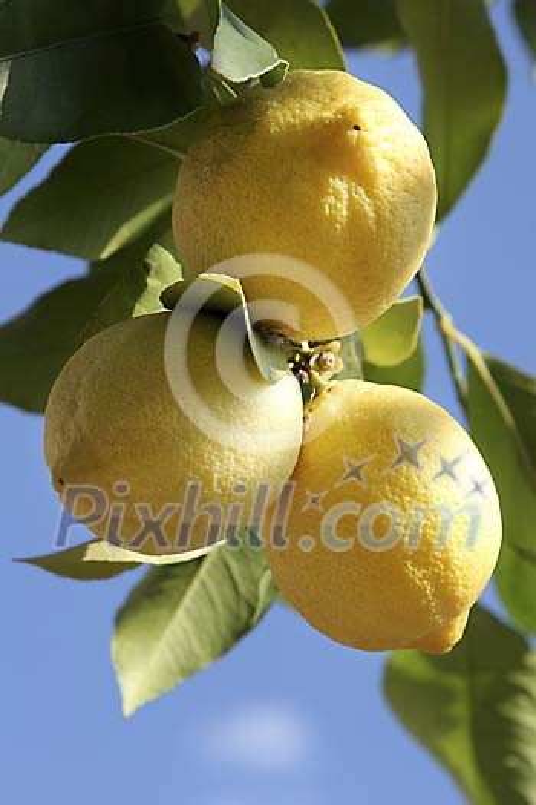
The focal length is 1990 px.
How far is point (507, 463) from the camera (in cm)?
63.1
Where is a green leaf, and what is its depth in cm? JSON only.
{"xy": [103, 560], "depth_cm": 55.9}
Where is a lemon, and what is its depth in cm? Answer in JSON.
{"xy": [311, 197], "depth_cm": 44.5}
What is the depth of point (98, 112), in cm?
47.7
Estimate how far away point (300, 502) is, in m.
0.474
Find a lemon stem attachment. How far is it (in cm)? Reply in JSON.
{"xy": [316, 365], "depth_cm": 49.9}
